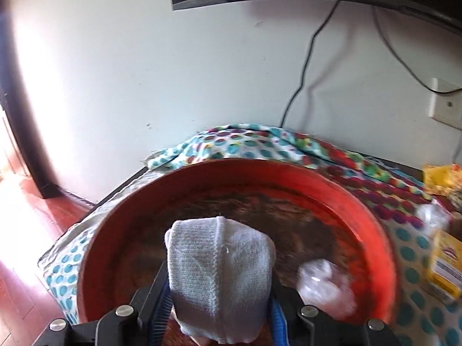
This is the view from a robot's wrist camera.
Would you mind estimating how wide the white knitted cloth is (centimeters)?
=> 4.1 cm
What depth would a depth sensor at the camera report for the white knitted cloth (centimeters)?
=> 8.6 cm
